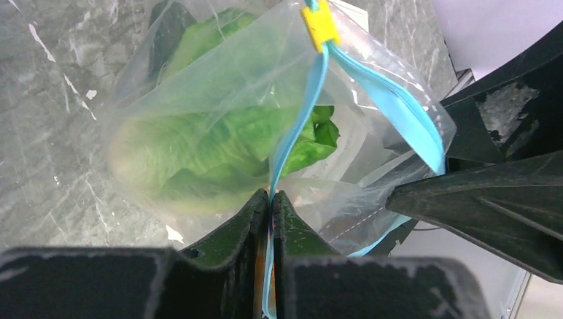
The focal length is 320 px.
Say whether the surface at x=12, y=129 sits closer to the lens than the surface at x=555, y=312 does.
Yep.
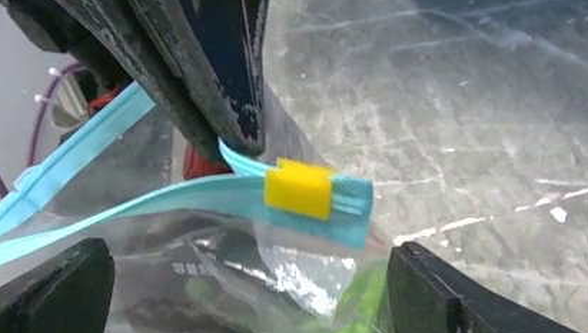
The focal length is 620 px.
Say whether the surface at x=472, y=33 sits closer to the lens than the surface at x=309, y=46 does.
Yep.
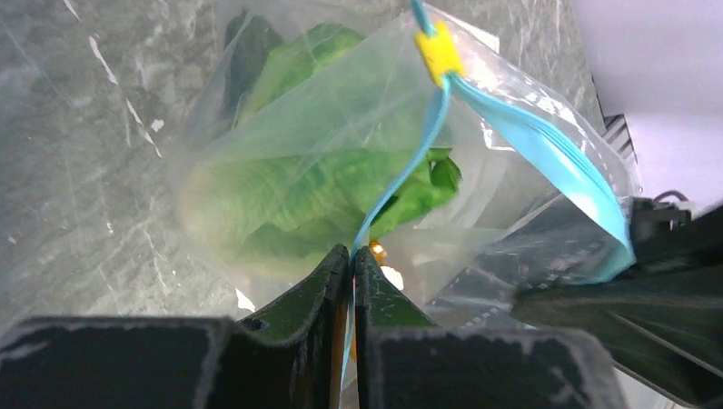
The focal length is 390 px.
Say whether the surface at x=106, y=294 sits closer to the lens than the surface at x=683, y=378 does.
Nope.
